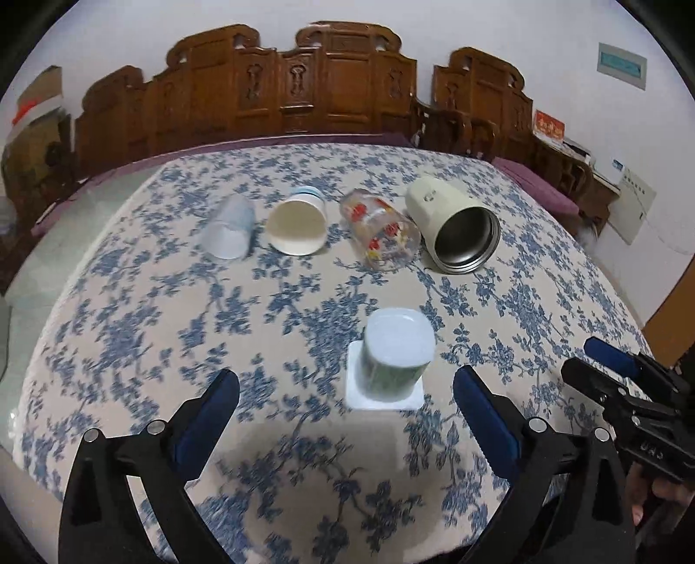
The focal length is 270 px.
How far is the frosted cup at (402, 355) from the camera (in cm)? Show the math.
True span ≈ 4.5 cm
Opposite edges: (362, 350), (431, 360)
Span in pixels = √((431 − 362)² + (360 − 350)²) = 70 px
Distance = focal length × true span ÷ span in pixels = 270 × 4.5 ÷ 70 = 17.4 cm
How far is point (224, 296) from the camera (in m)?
0.260
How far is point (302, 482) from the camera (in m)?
0.151
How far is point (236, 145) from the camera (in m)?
1.021
